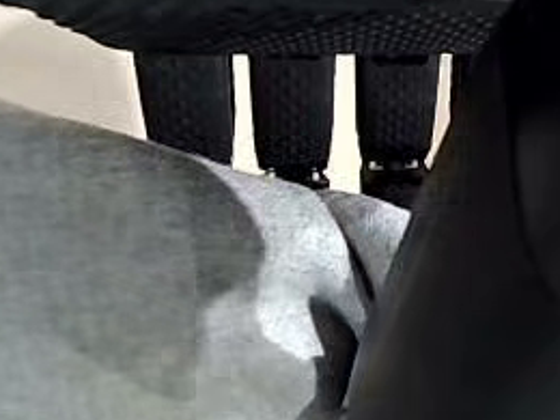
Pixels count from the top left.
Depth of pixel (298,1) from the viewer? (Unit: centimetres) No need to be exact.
Depth: 6 cm.
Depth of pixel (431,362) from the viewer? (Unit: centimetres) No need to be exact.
Depth: 7 cm.
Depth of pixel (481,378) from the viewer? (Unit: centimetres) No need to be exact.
Depth: 6 cm.
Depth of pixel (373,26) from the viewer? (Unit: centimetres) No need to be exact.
Depth: 8 cm.
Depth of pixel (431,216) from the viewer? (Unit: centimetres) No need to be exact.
Depth: 7 cm.
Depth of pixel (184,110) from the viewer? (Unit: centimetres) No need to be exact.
Depth: 11 cm.
